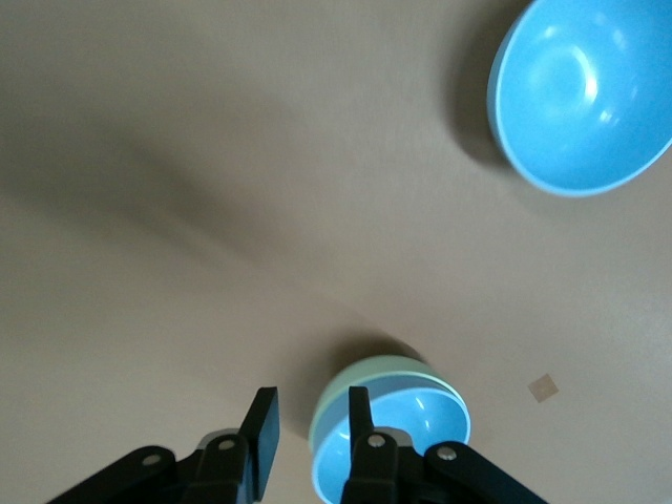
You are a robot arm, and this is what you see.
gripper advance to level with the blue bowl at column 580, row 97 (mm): 135
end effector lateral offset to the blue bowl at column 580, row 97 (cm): right 18.0
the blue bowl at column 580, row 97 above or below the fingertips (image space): above
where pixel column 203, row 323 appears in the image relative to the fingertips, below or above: above
